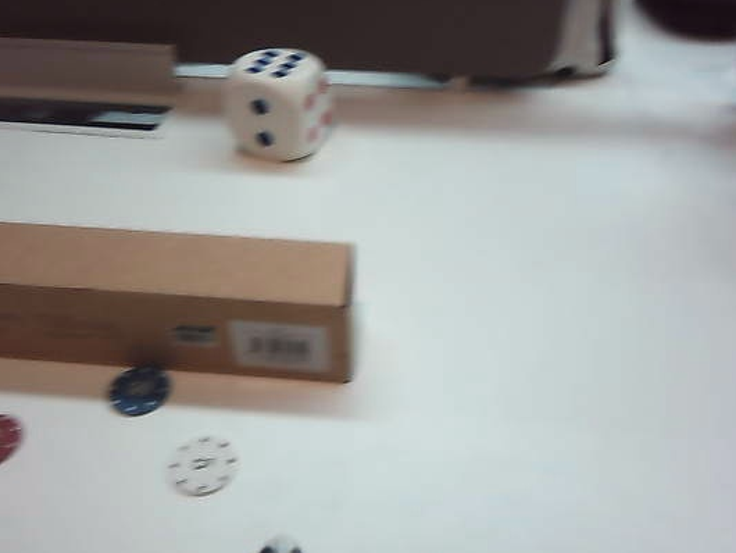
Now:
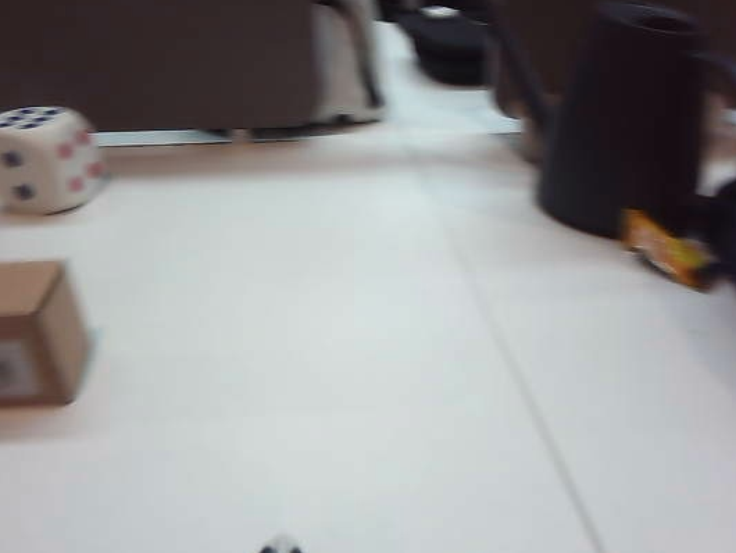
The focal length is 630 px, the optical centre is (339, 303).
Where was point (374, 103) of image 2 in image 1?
[606, 58]
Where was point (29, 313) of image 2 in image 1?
[338, 305]
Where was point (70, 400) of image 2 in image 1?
[348, 380]
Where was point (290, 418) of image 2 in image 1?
[565, 435]
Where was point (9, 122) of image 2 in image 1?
[257, 67]
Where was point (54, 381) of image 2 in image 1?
[342, 363]
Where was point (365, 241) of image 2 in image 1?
[610, 231]
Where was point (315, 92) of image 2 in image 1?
[553, 46]
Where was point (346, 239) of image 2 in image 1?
[589, 227]
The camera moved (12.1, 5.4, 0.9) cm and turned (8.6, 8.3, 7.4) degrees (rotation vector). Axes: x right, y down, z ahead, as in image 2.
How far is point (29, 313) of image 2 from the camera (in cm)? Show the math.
Match in image 1: (338, 305)
Lens distortion: small
Without the rotation = (338, 305) rotated by (-8.6, -8.3, -7.4) degrees = (252, 407)
Disparity in x = 252 − 29 = 223 px
Pixels from centre = 252 − 339 = -87 px
Depth = (focal length × move right − pixels from centre × move ahead) ÷ disparity = (630 × 12.1 − (-87) × 0.9) ÷ 223 = (7623 − (-78.3)) ÷ 223 = 7701.3 ÷ 223 = 34.5 cm
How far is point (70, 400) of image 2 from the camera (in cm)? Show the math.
Match in image 1: (348, 380)
Lens distortion: small
Without the rotation = (348, 380) rotated by (-8.6, -8.3, -7.4) degrees = (272, 484)
Disparity in x = 272 − 70 = 202 px
Pixels from centre = 272 − 339 = -67 px
Depth = (focal length × move right − pixels from centre × move ahead) ÷ disparity = (630 × 12.1 − (-67) × 0.9) ÷ 202 = (7623 − (-60.3)) ÷ 202 = 7683.3 ÷ 202 = 38.0 cm
